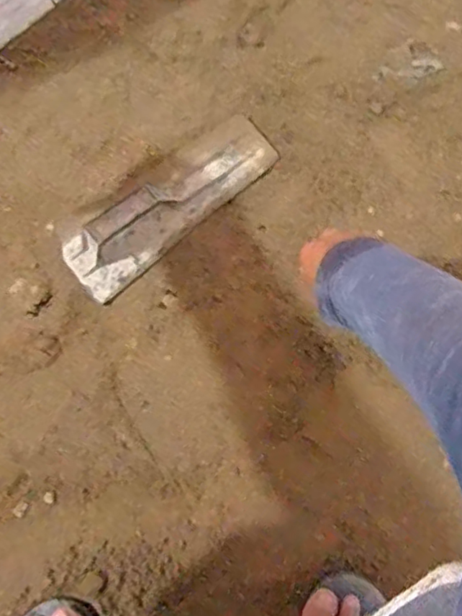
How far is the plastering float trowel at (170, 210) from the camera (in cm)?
69.5
